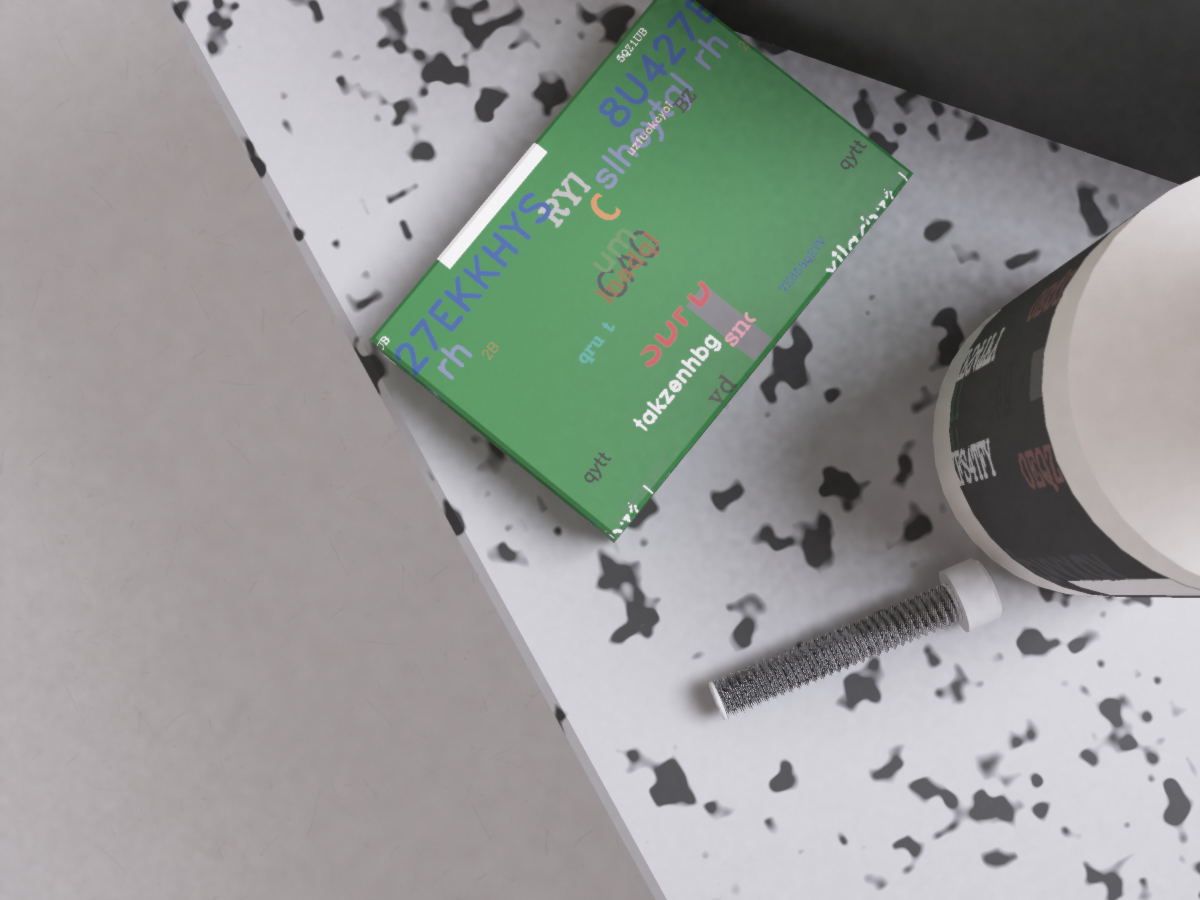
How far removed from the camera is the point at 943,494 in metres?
0.311

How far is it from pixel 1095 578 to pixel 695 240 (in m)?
0.091

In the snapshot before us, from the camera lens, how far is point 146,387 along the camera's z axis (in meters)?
1.062

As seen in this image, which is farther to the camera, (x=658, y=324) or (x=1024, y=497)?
(x=658, y=324)

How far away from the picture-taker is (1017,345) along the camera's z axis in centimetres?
25.5

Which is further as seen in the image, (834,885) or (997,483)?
(834,885)

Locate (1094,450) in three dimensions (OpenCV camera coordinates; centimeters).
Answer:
(6.7, 0.0, 22.0)

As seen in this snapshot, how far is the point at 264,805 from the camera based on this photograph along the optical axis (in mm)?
1039

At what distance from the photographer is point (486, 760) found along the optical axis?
1.041 metres

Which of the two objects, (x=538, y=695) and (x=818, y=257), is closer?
(x=818, y=257)

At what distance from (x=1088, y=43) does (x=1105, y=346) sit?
0.075m

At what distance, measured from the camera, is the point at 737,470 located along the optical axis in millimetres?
312

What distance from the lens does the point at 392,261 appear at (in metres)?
0.315

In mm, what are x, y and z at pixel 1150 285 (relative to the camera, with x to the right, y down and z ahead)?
(73, -22, 215)

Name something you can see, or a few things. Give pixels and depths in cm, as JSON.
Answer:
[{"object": "box", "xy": [641, 261], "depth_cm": 29.3}]

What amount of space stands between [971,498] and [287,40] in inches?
6.23

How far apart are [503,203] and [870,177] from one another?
6.7 centimetres

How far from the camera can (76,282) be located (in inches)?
42.04
